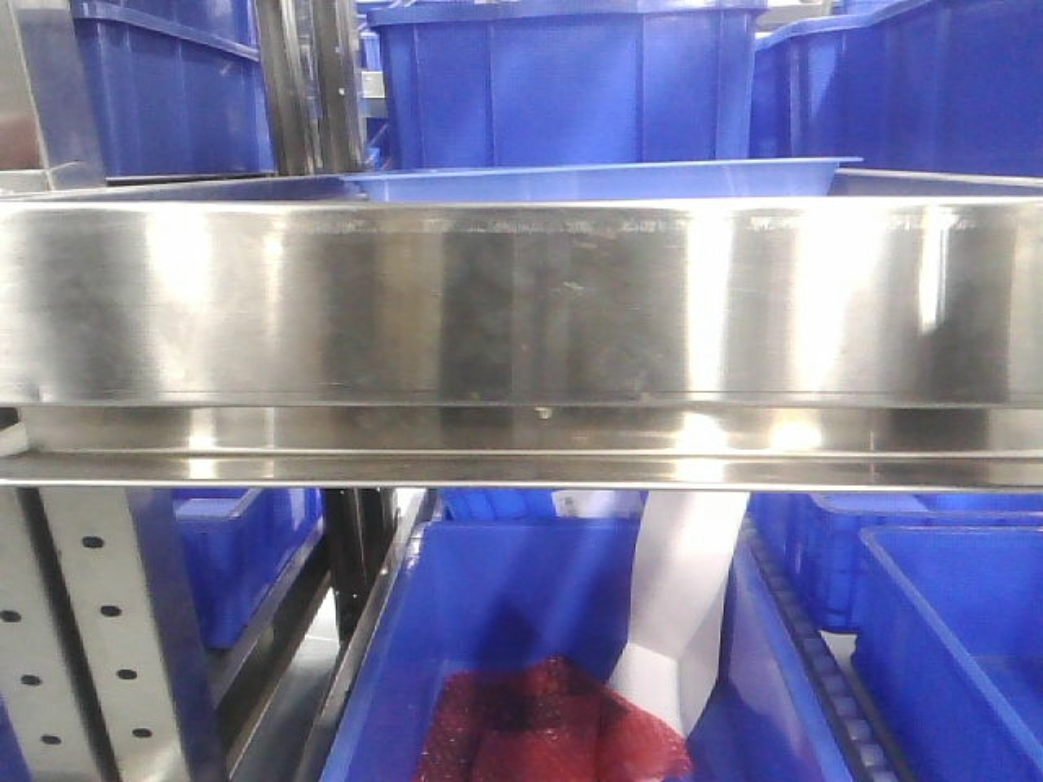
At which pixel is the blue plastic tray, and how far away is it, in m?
(789, 176), 0.495 m
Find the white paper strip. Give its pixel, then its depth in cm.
(688, 541), 84.2 cm
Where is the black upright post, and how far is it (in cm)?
(308, 48), 98.3 cm
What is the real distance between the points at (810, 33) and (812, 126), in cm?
9.2
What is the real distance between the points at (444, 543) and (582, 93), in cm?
49.1
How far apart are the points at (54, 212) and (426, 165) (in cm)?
51.4
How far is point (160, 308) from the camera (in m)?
0.27
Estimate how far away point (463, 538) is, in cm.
89.7
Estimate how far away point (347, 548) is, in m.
1.27
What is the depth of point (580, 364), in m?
0.27
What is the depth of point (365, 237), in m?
0.26
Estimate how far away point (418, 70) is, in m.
0.72
